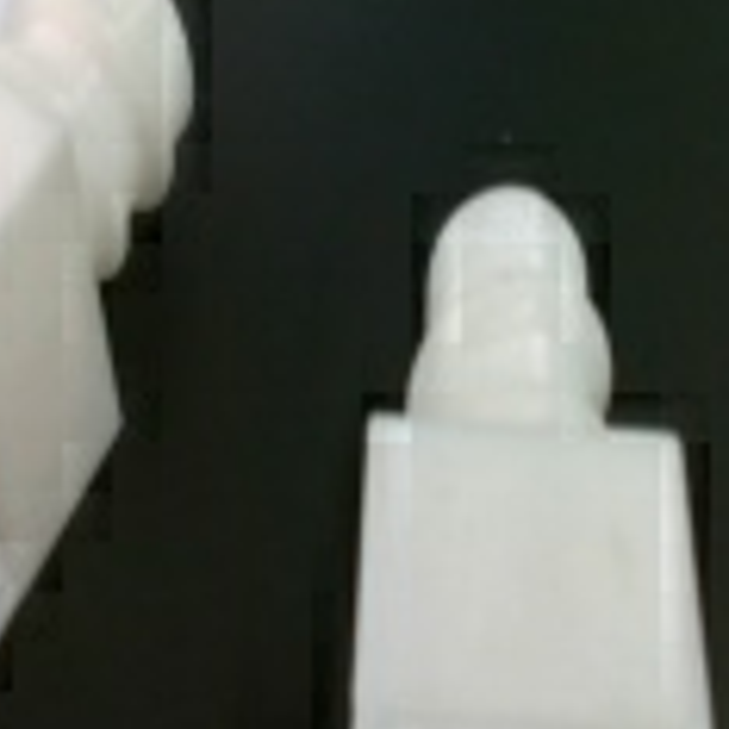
Of the pair pixel (563, 707) and pixel (364, 314), the one farther out is pixel (364, 314).
Looking at pixel (582, 607) and pixel (364, 102), the camera sits closer to pixel (582, 607).
Going straight from pixel (563, 707) to pixel (146, 401) covers 7.3 centimetres.
